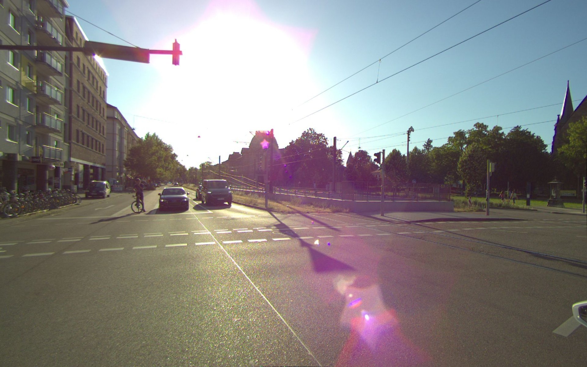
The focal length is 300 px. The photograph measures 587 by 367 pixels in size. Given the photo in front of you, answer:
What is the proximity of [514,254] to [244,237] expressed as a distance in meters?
6.78

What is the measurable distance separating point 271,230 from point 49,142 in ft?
107

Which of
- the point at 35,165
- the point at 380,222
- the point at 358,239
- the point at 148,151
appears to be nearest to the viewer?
the point at 358,239

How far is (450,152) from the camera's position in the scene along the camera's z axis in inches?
3092

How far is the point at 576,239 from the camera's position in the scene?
29.4 feet

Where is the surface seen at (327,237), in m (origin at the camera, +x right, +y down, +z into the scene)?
(0.91, 1.43, 8.72)

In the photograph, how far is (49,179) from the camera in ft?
110

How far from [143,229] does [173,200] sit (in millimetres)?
8813

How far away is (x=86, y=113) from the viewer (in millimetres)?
44430

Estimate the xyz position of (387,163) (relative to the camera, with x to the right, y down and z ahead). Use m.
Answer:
(15.43, -3.55, 50.70)

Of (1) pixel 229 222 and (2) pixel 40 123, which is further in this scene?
(2) pixel 40 123

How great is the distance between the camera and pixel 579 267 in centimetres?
591

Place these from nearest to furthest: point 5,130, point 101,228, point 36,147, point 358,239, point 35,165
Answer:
point 358,239, point 101,228, point 5,130, point 36,147, point 35,165

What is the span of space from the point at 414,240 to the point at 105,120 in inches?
2940

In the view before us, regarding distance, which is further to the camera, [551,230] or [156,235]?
[551,230]

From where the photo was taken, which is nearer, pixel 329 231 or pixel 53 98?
pixel 329 231

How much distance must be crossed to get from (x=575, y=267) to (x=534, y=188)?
78832 mm

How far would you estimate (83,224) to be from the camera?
11586 mm

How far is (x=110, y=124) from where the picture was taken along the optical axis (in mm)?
66488

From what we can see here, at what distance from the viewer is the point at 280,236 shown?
8.96 meters

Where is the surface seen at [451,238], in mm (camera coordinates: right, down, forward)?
(4666, 1513, 9038)

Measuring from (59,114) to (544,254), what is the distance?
42.6 metres

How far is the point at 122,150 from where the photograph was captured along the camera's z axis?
73094 millimetres
